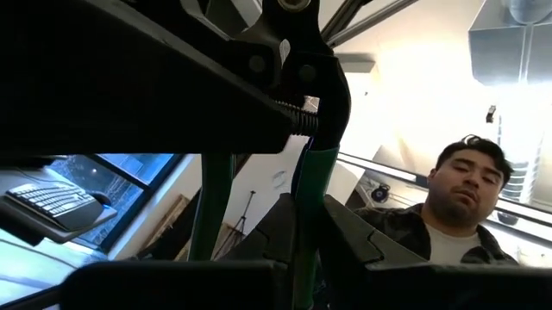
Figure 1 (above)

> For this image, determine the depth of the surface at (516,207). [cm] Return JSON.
{"result_cm": 210}
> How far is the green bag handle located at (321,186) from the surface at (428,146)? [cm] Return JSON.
{"result_cm": 342}
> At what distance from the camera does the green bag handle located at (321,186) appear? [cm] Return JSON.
{"result_cm": 10}
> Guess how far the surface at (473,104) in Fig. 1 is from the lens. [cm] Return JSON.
{"result_cm": 234}
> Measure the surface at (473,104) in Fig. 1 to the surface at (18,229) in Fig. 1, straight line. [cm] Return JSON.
{"result_cm": 291}
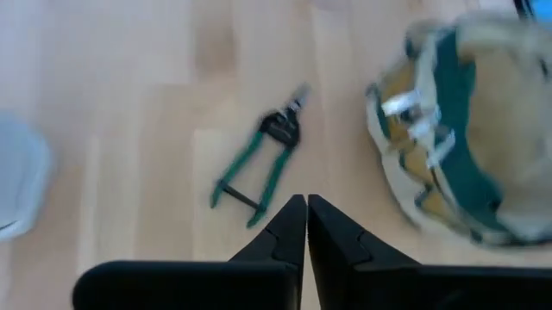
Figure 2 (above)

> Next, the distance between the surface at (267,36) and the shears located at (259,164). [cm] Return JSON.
{"result_cm": 15}
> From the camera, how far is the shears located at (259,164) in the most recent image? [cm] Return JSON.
{"result_cm": 29}
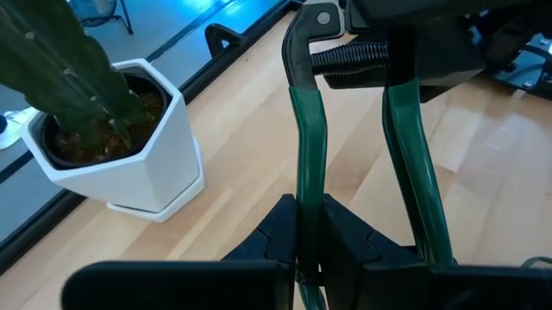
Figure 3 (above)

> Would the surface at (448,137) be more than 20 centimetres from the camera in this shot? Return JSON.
{"result": true}
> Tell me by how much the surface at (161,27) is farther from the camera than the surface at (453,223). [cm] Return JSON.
{"result_cm": 170}
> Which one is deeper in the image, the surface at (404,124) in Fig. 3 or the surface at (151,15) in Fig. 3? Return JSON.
{"result": "surface at (151,15) in Fig. 3"}
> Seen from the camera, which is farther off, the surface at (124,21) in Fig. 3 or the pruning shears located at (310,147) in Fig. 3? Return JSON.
{"result": "surface at (124,21) in Fig. 3"}
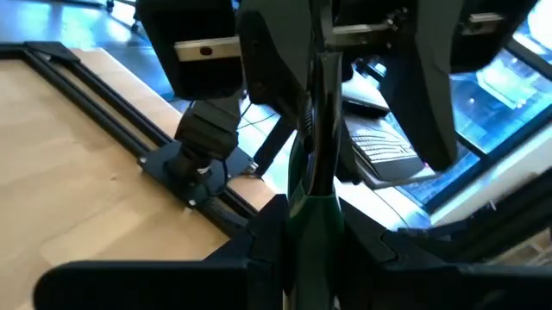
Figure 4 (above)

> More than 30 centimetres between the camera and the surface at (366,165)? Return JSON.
{"result": true}
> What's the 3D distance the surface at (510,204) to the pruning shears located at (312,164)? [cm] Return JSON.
{"result_cm": 32}
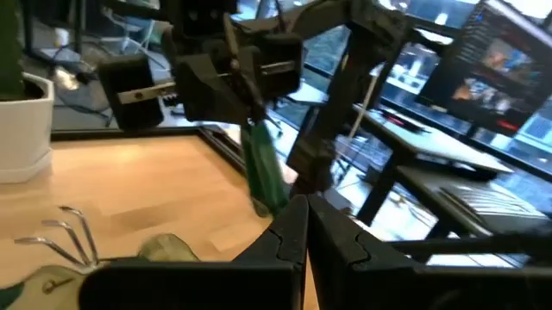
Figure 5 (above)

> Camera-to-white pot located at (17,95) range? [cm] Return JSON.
{"result_cm": 40}
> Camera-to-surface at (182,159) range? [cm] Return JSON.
{"result_cm": 65}
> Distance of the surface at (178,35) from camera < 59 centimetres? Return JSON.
{"result": true}
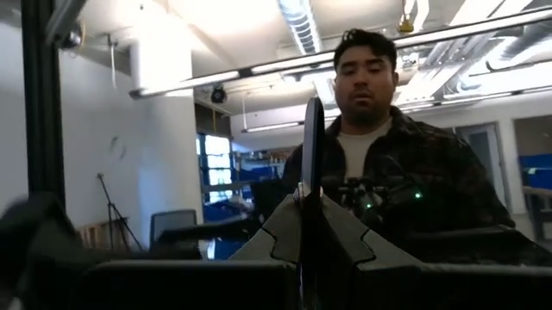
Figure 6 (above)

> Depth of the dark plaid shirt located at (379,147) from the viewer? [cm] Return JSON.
{"result_cm": 75}
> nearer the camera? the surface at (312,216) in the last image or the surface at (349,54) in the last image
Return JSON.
{"result": "surface at (312,216) in the last image"}
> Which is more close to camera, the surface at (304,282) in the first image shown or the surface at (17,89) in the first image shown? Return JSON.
{"result": "surface at (17,89) in the first image shown"}
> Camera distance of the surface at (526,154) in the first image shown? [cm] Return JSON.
{"result_cm": 215}
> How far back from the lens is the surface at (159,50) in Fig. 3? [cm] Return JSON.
{"result_cm": 188}
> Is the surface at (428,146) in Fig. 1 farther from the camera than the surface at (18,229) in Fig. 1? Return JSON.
{"result": true}
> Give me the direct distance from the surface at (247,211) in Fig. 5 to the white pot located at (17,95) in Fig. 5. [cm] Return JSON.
{"result_cm": 41}
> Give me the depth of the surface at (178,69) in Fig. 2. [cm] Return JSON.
{"result_cm": 29}
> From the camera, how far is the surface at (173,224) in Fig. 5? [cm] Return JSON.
{"result_cm": 47}
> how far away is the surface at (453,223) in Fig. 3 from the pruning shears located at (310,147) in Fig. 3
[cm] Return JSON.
{"result_cm": 31}
